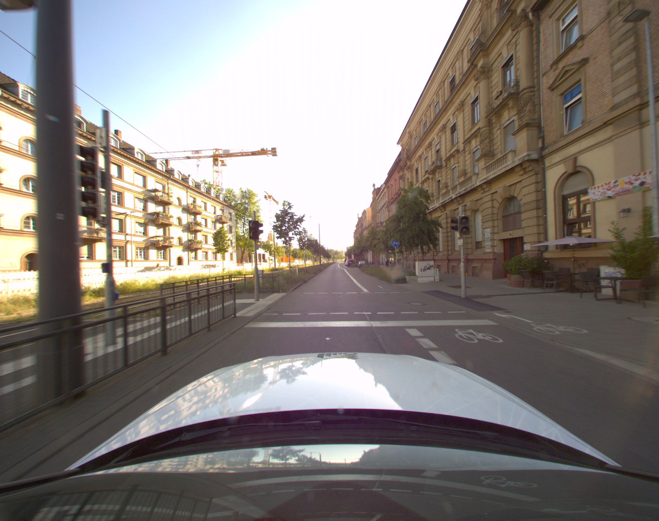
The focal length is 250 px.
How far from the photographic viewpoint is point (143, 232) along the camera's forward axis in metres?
32.6

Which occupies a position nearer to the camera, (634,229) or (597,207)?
(634,229)

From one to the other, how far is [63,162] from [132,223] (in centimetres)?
3579

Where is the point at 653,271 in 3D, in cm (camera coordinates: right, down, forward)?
(953, 35, 736)

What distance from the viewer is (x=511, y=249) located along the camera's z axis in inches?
596

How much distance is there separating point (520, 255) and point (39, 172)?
15.2 metres

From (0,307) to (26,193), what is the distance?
1791cm

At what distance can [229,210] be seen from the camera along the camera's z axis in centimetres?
5828

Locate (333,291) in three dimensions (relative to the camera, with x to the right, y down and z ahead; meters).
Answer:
(-0.03, 1.66, 12.65)

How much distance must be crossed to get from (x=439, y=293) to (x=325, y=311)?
20.7 feet

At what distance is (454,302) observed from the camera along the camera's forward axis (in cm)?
897

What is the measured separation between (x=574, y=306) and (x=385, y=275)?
14.1m

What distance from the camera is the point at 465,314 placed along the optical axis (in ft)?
22.8

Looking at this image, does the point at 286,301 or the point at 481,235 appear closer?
the point at 286,301

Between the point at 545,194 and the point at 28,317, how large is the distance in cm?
2133

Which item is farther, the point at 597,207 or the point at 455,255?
the point at 455,255

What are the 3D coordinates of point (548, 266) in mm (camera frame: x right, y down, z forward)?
(10081, 372, 11588)

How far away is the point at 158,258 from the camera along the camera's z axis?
35228 millimetres

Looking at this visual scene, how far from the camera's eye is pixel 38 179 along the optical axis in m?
2.65

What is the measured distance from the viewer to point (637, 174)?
26.9 ft

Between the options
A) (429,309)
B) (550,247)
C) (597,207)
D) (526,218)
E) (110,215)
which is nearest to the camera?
(429,309)

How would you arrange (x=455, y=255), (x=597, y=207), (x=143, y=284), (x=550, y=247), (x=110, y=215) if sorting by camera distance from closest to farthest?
(x=597, y=207)
(x=550, y=247)
(x=143, y=284)
(x=455, y=255)
(x=110, y=215)

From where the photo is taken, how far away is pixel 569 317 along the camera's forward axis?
20.1ft
